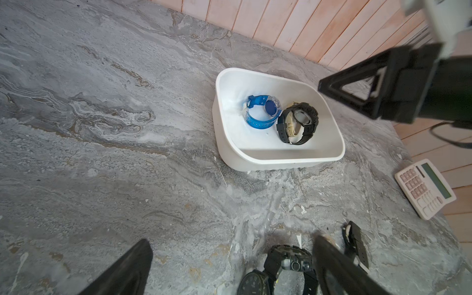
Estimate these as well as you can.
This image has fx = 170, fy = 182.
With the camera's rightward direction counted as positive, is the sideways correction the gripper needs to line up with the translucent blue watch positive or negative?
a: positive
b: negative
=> a
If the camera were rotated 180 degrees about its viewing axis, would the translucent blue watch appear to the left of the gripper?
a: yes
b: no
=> a
